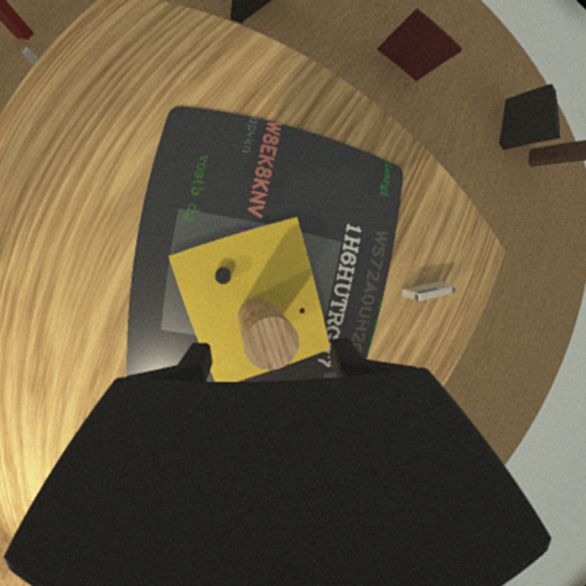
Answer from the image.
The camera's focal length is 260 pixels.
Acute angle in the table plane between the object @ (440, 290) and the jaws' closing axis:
6 degrees
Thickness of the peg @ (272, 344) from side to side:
0.033 m
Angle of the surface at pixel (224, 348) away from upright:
90 degrees
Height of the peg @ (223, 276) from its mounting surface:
0.008 m
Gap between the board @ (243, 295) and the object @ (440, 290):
0.094 m
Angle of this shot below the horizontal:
72 degrees
